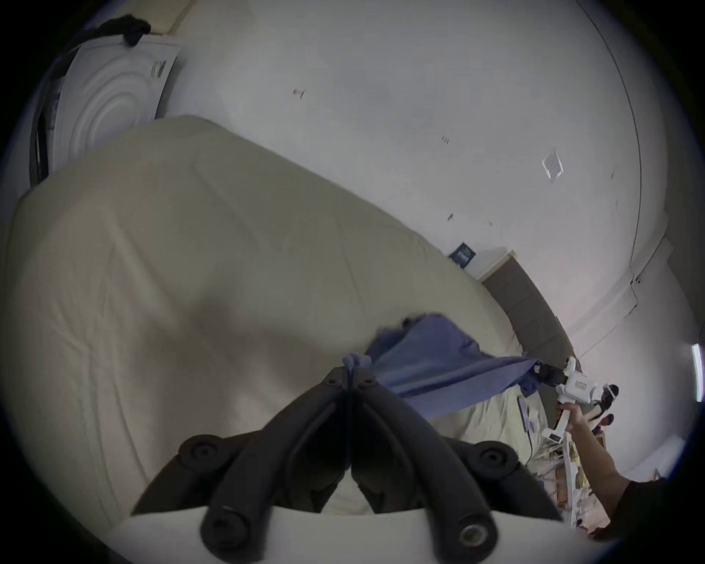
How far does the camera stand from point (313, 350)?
26.8 centimetres

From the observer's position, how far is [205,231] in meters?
0.272

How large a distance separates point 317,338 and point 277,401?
10.8 centimetres

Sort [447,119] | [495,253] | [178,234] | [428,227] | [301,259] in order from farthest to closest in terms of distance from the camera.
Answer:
[495,253] → [428,227] → [447,119] → [301,259] → [178,234]

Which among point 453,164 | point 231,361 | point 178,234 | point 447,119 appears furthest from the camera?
point 453,164

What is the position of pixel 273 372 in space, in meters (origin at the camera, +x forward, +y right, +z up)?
(0.216, -0.092, -0.104)

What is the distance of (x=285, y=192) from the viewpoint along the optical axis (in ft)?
1.649

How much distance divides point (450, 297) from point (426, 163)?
2.061ft

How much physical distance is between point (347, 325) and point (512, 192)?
128.2 centimetres

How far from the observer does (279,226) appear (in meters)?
0.398

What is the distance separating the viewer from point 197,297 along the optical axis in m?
0.209

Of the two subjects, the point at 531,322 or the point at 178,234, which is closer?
the point at 178,234

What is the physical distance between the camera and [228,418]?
0.154m

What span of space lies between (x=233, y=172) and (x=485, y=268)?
5.226ft

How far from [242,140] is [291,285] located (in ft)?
2.289

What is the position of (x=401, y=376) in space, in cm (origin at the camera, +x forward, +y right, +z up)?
(28.2, 7.1, -13.7)

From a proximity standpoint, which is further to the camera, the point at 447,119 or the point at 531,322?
the point at 531,322

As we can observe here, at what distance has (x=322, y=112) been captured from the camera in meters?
0.663

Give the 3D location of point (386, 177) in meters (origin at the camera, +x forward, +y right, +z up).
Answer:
(0.884, 0.157, 0.493)

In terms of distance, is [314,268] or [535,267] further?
[535,267]

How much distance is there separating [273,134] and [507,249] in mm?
1608

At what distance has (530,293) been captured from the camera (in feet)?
3.184

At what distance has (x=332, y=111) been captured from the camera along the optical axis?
0.662 m
